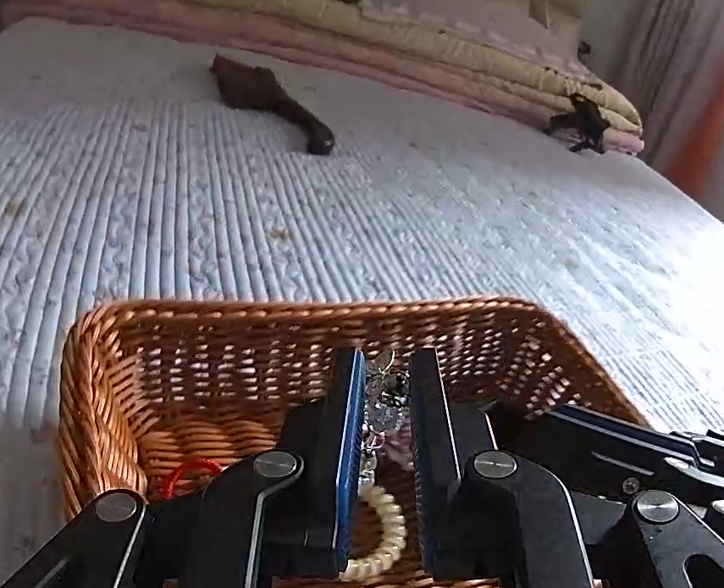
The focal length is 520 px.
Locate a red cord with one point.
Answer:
(185,477)

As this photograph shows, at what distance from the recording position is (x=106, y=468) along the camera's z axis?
166 millimetres

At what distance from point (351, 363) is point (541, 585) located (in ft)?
0.224

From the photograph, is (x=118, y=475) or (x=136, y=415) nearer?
(x=118, y=475)

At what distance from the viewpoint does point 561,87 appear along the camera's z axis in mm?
1254

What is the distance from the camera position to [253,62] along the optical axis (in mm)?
893

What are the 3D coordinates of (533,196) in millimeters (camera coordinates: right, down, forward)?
(263, -145, 762)

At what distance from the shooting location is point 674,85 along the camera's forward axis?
5.929 feet

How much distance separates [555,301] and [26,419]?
1.507 feet

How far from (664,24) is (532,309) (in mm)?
2258

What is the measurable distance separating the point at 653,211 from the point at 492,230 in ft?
1.982

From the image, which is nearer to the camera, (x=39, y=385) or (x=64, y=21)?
(x=39, y=385)

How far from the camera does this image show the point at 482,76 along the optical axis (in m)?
1.179

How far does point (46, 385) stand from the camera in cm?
24.0

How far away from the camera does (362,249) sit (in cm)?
46.4

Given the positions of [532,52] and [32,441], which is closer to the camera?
[32,441]

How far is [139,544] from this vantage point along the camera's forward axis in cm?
6.8

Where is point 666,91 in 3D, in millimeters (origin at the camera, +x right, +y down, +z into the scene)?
(1310, -837, 1843)
